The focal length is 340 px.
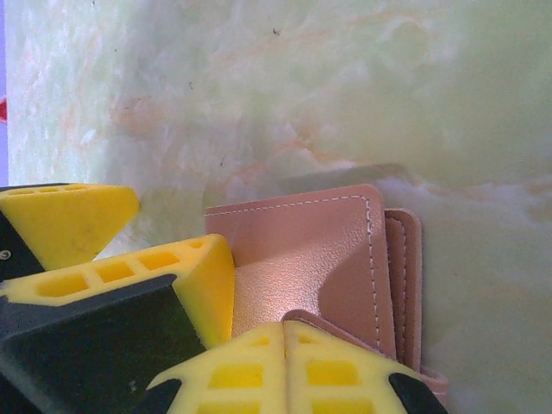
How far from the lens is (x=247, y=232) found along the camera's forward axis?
0.118 meters

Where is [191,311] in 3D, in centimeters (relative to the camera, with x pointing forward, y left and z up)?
(8.7, 2.3, -2.7)

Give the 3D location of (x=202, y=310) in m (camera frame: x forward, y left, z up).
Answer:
(0.090, 0.021, -0.028)

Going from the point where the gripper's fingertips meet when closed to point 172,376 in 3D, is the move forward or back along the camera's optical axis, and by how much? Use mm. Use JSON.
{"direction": "back", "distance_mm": 28}

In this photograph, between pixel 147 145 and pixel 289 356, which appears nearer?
pixel 289 356

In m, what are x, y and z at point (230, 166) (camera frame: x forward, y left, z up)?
(0.136, 0.019, 0.017)

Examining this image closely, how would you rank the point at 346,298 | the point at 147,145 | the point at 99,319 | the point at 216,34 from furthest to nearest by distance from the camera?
the point at 147,145 → the point at 216,34 → the point at 346,298 → the point at 99,319

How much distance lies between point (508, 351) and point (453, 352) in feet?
0.039

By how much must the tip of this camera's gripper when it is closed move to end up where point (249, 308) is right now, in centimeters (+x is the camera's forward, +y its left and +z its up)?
(2.5, 1.2, 0.1)

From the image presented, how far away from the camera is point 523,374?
0.072 metres

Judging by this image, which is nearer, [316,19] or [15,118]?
[316,19]

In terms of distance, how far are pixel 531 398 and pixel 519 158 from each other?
0.052 m

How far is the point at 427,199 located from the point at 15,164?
0.501 metres

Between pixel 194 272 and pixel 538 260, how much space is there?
0.080m

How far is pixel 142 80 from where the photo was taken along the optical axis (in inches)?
7.24

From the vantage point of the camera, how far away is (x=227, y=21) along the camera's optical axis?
0.134m

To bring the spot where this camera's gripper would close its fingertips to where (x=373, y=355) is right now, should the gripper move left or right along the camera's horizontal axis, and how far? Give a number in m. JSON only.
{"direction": "right", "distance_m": 0.018}

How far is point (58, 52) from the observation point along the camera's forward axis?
28.3cm

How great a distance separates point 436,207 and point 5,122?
24.54 inches

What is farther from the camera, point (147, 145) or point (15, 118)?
point (15, 118)

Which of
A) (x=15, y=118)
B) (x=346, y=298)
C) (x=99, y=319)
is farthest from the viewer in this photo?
(x=15, y=118)

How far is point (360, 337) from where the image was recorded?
9.1 cm

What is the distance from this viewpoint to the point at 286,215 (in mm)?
106

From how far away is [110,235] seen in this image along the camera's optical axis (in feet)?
0.606

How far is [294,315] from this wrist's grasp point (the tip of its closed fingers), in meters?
0.012

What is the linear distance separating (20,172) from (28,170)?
1.43 inches

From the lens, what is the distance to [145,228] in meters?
0.187
